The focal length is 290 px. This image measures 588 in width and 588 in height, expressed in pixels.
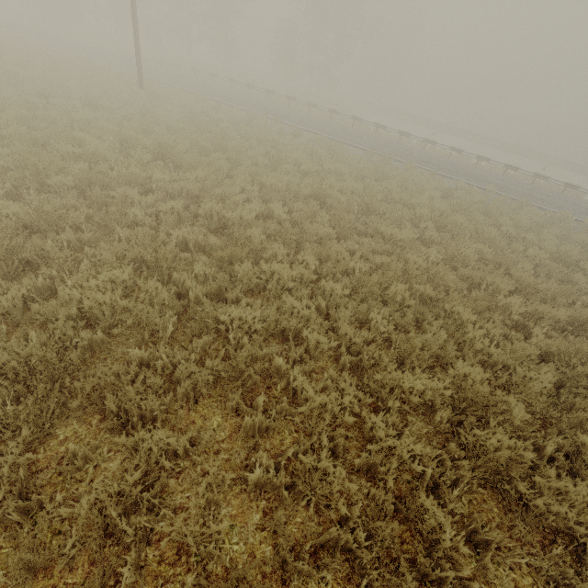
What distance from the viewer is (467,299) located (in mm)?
6508

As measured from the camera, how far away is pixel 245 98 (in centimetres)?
2270

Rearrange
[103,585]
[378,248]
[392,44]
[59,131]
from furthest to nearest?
[392,44]
[59,131]
[378,248]
[103,585]

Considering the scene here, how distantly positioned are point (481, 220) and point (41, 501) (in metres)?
13.9

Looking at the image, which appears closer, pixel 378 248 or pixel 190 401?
pixel 190 401

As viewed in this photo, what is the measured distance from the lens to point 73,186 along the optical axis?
6.43 metres

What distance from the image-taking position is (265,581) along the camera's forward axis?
250 centimetres

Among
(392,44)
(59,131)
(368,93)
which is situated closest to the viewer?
(59,131)

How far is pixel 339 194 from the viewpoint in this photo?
29.5 feet

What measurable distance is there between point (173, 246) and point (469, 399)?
527 centimetres

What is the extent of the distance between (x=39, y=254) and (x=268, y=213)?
5.02m

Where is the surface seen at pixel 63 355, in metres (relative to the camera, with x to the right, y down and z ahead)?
(-2.78, 0.74, 3.55)

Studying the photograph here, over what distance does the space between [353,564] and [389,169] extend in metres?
14.4

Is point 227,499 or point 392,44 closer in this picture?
point 227,499

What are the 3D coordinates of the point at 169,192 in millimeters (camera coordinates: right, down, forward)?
(-3131, -2553, 7395)

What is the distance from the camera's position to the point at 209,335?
4.08 metres

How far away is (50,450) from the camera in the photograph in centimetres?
289

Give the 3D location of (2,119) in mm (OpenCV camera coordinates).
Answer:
(-7922, -4728, 7984)

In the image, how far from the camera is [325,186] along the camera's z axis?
9.38m

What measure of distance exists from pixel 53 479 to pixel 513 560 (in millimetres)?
4600

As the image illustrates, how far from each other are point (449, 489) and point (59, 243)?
21.8ft

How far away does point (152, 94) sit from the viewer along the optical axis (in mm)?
15406

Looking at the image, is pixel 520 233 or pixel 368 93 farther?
pixel 368 93
